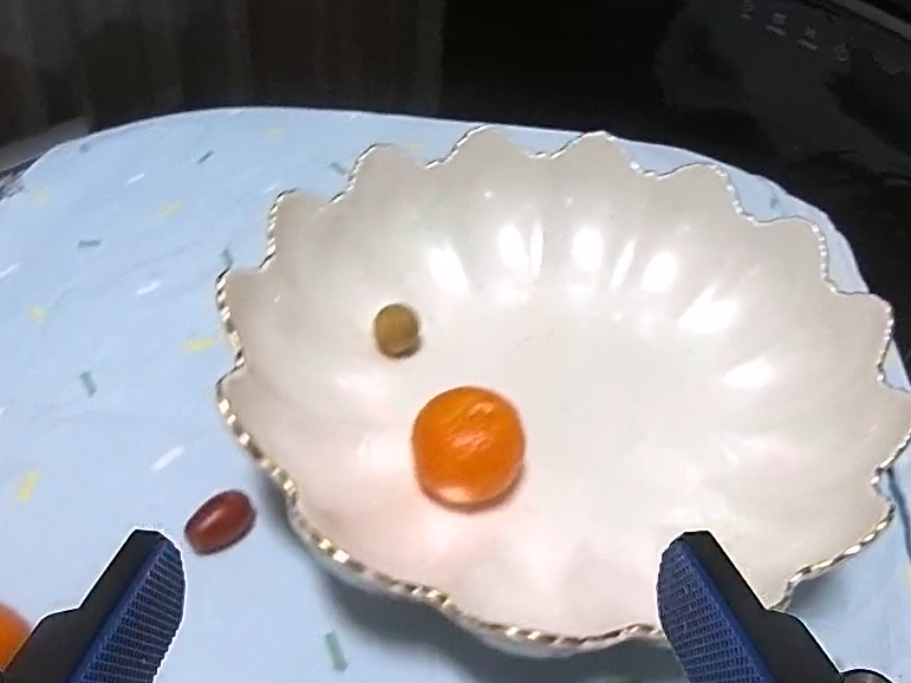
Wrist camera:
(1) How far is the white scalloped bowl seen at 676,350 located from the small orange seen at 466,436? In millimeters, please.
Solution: Approx. 137mm.
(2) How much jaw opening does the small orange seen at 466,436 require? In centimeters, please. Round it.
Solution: Approx. 4cm.
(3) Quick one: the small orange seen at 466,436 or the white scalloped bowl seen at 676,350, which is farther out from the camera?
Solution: The white scalloped bowl.
